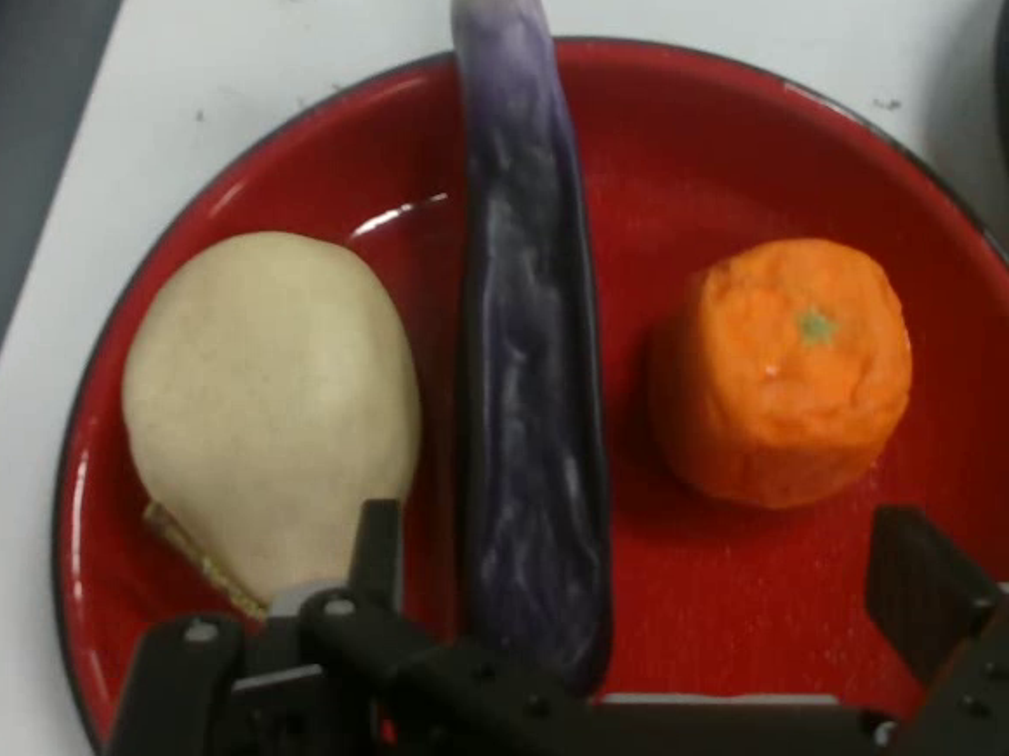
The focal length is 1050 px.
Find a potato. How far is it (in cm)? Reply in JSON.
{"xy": [271, 416], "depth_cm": 23.0}
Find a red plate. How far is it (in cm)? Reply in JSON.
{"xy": [678, 119], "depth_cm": 28.8}
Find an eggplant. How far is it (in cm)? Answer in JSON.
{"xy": [528, 360], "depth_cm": 24.8}
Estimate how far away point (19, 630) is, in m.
0.284
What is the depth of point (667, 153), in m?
0.297
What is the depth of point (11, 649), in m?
0.282
